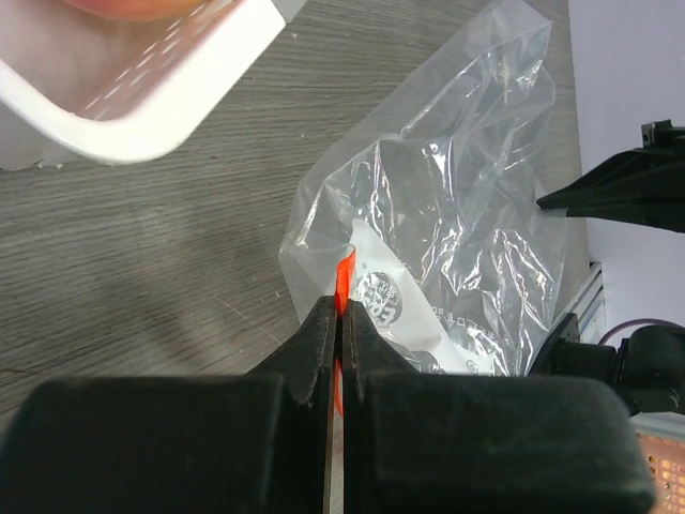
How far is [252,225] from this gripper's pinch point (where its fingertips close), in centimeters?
7.4

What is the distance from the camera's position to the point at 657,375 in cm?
42.1

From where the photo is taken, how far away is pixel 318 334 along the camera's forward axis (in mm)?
106

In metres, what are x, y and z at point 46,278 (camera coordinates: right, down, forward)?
(-0.100, 0.007, 0.140)

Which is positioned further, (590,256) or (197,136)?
(590,256)

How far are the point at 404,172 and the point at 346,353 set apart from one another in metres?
0.222

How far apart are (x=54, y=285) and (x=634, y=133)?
78.4 cm

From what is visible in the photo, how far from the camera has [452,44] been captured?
0.351 metres

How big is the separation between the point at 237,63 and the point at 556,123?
578 mm

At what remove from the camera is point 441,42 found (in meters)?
0.338

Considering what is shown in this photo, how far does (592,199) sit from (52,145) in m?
0.336

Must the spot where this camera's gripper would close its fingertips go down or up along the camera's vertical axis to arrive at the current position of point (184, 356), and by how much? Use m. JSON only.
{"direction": "down", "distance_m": 0.024}

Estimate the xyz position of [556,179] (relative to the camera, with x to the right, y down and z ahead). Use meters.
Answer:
(0.287, -0.107, 0.560)

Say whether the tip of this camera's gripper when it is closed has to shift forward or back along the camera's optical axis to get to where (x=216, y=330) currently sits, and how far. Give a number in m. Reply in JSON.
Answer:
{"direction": "forward", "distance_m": 0.037}

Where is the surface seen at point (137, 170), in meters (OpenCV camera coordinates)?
(-0.080, -0.034, 0.163)

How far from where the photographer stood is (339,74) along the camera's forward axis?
248mm

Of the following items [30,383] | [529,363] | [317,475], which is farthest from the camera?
[529,363]

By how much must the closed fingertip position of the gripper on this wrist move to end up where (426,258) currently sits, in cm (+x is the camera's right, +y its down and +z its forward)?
(6.4, -1.7, 15.9)

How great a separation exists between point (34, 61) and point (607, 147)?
77.2 centimetres

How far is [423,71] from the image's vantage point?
31.7 centimetres

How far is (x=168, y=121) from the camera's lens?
8.6 cm

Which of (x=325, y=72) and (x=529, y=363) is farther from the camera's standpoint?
(x=529, y=363)

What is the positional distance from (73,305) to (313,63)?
0.561ft

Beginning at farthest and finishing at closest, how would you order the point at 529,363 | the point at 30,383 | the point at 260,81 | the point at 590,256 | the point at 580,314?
the point at 590,256 > the point at 580,314 > the point at 529,363 > the point at 260,81 > the point at 30,383

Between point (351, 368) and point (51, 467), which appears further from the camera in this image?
point (351, 368)

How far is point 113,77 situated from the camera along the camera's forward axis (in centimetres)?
15.1

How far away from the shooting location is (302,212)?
0.222 m
